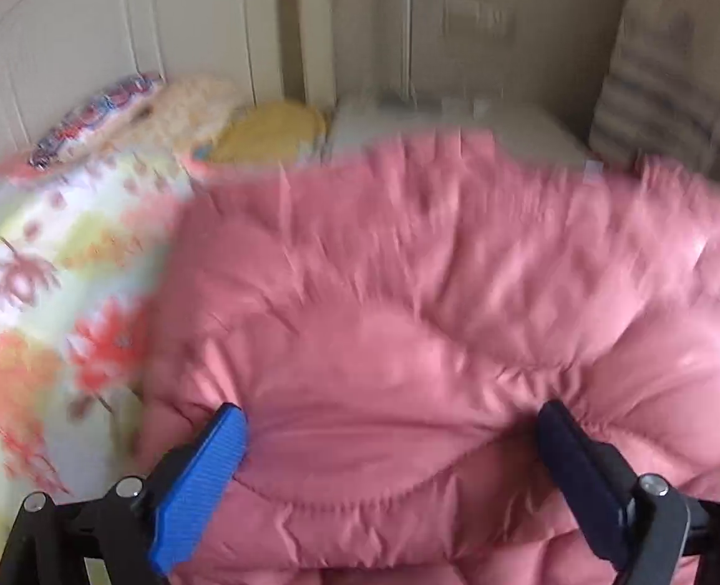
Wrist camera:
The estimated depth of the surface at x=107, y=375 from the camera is 17.4 cm.
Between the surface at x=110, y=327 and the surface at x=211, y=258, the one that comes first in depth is the surface at x=211, y=258.
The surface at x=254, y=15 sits 70.2 cm from the camera.
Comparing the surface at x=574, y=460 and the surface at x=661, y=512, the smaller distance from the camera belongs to the surface at x=661, y=512.
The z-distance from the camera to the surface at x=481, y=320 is 12.4 cm.
